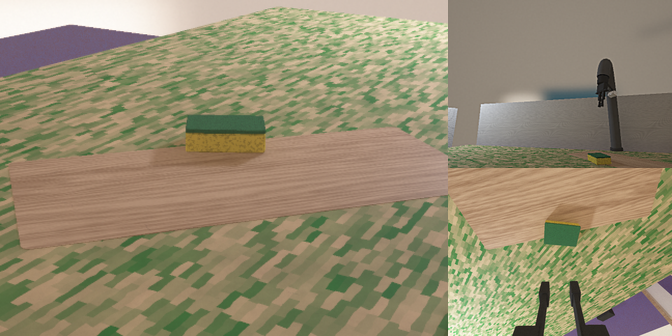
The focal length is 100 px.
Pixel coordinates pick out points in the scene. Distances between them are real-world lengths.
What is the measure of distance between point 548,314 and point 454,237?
2.025 feet

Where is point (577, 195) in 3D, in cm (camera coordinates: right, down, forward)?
(5.1, -16.9, 29.9)

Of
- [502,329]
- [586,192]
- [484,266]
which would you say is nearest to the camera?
[586,192]

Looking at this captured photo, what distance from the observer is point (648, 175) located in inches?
11.17

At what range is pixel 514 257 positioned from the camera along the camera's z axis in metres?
0.403

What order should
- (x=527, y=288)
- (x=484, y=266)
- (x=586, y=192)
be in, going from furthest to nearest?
(x=527, y=288) > (x=484, y=266) > (x=586, y=192)

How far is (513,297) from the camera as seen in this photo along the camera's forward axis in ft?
1.756

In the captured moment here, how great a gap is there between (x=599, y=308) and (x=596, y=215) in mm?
580

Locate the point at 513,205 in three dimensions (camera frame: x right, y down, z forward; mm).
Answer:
(-141, -141, 303)

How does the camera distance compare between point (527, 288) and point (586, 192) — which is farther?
point (527, 288)

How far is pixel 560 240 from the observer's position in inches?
13.22

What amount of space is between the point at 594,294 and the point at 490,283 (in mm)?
532

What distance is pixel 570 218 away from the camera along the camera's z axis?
33.4 cm

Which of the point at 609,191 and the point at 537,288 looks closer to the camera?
the point at 609,191

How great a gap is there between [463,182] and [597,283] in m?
0.620

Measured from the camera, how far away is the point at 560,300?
0.570 metres

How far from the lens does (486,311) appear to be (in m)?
0.590

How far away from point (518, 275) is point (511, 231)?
0.212 metres

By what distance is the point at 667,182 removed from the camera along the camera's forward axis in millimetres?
296

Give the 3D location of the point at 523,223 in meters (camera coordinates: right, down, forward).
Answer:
(-0.121, -0.095, 0.333)

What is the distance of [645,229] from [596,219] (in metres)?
0.189

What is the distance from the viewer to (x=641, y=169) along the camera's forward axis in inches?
10.85
